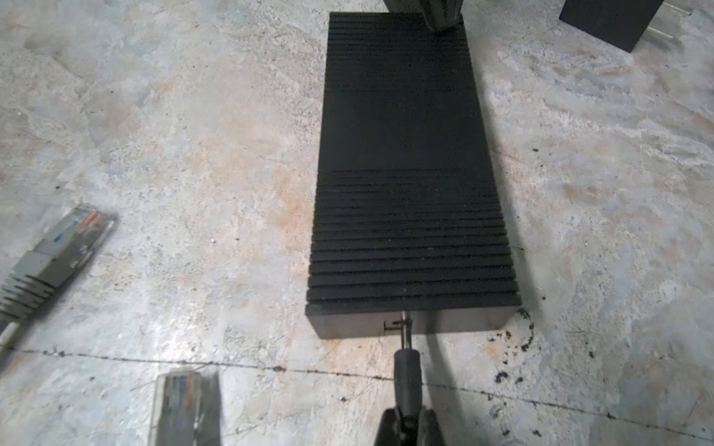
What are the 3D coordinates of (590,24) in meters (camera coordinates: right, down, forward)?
(0.143, -0.114, 0.189)

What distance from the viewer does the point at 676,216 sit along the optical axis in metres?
0.131

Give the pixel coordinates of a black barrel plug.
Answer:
(406,375)

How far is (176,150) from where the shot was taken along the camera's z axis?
0.173 m

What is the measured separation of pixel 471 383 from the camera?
110mm

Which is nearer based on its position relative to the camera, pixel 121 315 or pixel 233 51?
pixel 121 315

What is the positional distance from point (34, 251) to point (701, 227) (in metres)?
0.269

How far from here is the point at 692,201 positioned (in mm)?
133

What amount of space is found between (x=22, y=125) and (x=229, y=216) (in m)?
0.116

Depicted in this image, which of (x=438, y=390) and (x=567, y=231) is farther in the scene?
(x=567, y=231)

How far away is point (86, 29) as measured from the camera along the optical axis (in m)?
0.222

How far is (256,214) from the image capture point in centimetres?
15.2

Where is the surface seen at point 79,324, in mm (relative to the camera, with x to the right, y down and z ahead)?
(-97, 35, 137)

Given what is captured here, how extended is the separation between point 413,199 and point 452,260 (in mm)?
25

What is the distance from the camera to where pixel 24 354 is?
0.133 meters

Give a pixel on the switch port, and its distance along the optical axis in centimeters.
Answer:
(383,326), 11.0 centimeters

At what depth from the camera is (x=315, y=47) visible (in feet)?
0.665

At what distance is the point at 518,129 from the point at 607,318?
93 millimetres

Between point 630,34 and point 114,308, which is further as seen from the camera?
point 630,34
